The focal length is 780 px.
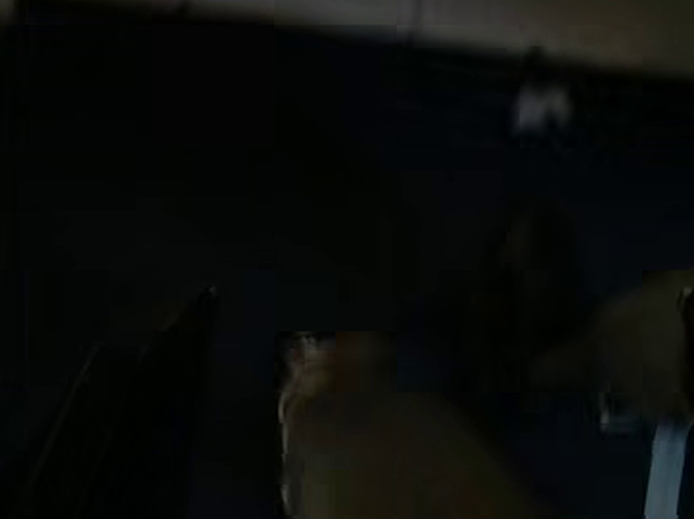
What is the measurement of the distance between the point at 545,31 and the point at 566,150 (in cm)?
9.4

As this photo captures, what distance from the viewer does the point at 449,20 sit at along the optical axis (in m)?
0.573

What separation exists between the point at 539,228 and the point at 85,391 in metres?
0.530

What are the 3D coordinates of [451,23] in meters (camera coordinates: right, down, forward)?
(0.078, -0.176, 0.573)

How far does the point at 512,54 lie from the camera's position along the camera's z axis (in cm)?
58.2

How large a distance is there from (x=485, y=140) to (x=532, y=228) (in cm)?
7.5

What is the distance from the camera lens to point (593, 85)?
1.962 ft

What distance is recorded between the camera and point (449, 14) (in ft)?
1.881

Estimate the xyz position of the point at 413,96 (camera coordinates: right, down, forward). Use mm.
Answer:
(49, -119, 564)

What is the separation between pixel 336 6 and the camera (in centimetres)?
55.5

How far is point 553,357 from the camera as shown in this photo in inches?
21.97

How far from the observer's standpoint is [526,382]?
569 millimetres

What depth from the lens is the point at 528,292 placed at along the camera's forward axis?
22.63 inches

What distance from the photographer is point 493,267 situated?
57.1 centimetres

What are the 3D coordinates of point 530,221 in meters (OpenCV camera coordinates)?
(0.138, -0.029, 0.578)
